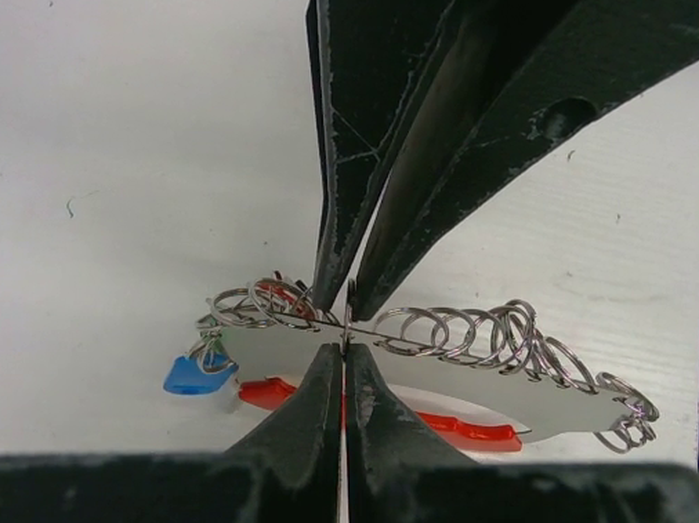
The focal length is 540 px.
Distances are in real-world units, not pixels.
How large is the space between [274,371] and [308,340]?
26mm

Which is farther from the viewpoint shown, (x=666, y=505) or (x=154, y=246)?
(x=154, y=246)

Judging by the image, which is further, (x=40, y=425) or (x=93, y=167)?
(x=93, y=167)

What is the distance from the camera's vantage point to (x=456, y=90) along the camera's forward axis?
0.089m

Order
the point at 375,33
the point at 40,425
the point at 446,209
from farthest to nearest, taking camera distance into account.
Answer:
the point at 40,425, the point at 446,209, the point at 375,33

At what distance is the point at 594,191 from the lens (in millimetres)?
265

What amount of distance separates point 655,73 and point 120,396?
22.9 centimetres

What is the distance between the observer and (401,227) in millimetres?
113

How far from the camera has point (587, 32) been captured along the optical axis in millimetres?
67

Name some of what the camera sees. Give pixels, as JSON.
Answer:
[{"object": "keyring", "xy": [496, 387]}]

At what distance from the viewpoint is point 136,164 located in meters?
0.267

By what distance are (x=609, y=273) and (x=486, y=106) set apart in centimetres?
19.9

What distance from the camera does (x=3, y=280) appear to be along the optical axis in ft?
0.813

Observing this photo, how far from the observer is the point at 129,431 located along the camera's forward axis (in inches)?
8.94

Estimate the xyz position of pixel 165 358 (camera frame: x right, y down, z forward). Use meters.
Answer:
(-0.082, 0.043, 0.237)

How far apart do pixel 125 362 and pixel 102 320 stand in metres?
0.022

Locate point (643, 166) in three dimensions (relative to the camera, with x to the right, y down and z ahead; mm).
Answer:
(147, -48, 270)

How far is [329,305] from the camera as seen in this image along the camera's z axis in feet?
0.455
